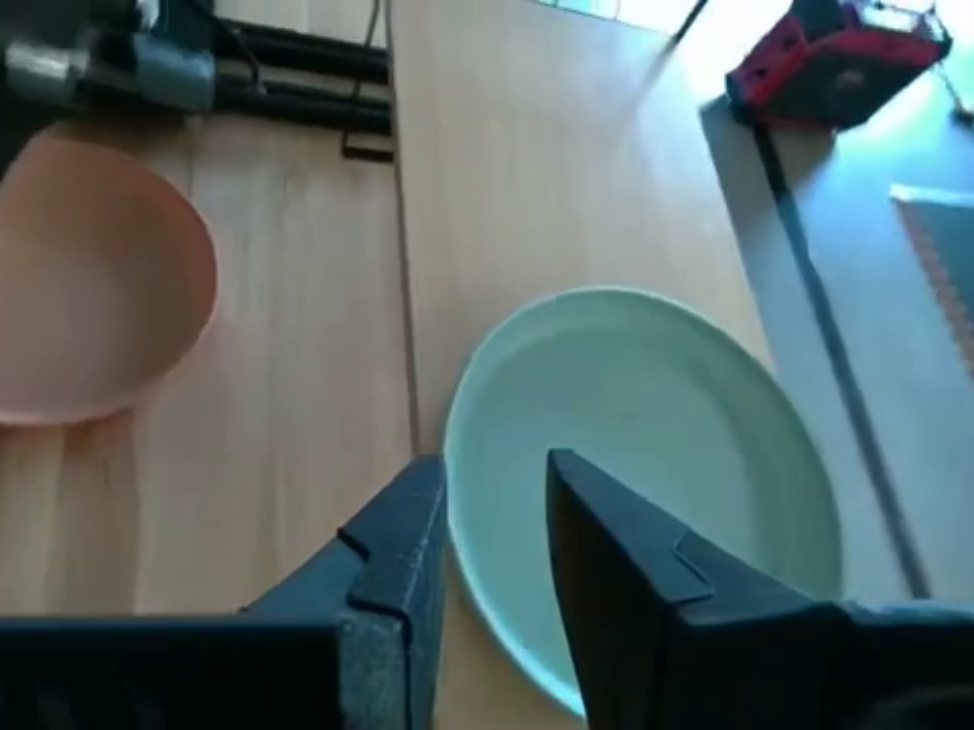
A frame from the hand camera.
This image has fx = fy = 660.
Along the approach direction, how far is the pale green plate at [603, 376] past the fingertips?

0.185 meters

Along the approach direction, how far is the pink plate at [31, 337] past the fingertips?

0.263 meters

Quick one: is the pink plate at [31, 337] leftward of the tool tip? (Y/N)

Y

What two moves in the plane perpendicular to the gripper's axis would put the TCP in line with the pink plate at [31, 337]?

left: 0.247 meters, down: 0.062 meters

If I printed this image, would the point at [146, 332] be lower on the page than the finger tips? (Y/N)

N

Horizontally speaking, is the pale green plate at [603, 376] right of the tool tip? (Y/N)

Y

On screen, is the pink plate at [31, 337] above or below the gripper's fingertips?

above

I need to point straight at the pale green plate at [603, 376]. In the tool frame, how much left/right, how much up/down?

right: 0.064 meters, down: 0.055 meters

